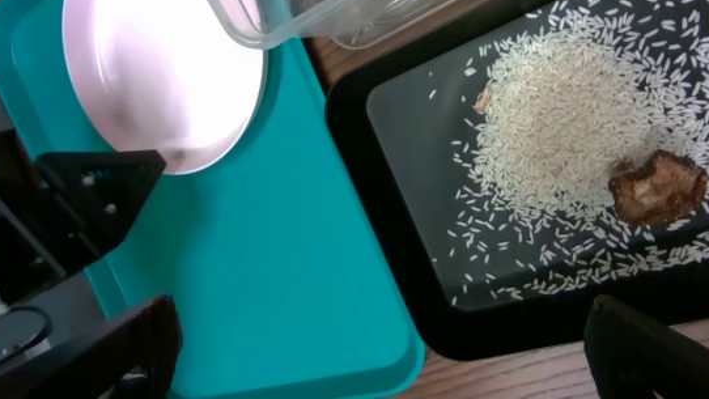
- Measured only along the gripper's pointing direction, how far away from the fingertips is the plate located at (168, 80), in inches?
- 10.0 in.
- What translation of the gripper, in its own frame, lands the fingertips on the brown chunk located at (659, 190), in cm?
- Right: 14.4 cm; down: 3.3 cm; forward: 12.2 cm.
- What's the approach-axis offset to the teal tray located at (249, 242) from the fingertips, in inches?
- 8.4 in.
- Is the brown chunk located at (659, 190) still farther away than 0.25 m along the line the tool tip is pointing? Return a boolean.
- False
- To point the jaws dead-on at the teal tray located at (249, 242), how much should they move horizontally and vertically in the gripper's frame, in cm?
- Left: 10.8 cm; down: 13.1 cm.
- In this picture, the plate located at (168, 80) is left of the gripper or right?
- Left.
